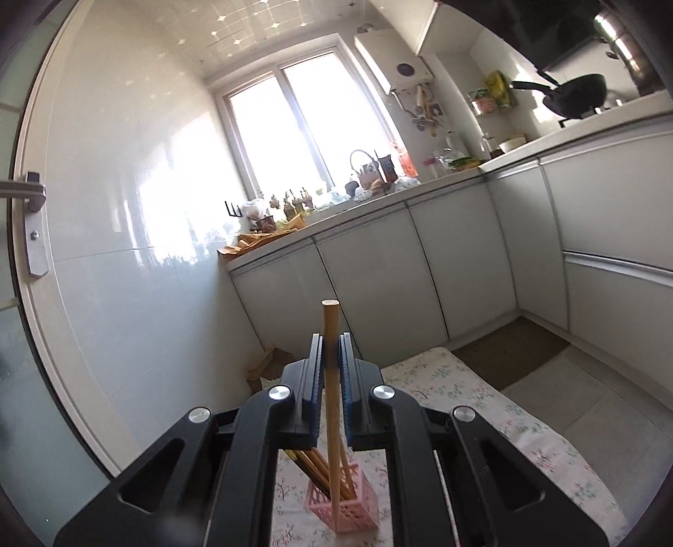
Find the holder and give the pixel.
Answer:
(345, 507)

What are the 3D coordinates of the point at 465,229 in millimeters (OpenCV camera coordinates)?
(561, -207, 971)

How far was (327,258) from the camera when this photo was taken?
102.5cm

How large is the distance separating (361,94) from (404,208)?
3.783ft

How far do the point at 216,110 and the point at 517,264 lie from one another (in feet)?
7.12

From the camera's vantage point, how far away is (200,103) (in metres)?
1.26

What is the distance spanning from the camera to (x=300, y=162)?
1611mm

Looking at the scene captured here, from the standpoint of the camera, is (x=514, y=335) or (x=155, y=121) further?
(x=514, y=335)

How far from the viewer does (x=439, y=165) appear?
1.33 m

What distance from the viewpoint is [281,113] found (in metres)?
1.57

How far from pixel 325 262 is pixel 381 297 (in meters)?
0.27

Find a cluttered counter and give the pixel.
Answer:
(370, 198)

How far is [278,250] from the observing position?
1.03m

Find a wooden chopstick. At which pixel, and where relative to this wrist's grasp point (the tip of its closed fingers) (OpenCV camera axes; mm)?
(331, 337), offset (-1, -10, -12)

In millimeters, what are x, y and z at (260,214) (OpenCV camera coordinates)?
(-446, -403, 1548)

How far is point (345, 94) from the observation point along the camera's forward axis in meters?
1.51

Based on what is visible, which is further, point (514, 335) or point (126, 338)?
point (514, 335)

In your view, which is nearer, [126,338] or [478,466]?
[478,466]

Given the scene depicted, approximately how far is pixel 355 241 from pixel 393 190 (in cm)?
54.9

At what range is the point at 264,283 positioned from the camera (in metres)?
1.06
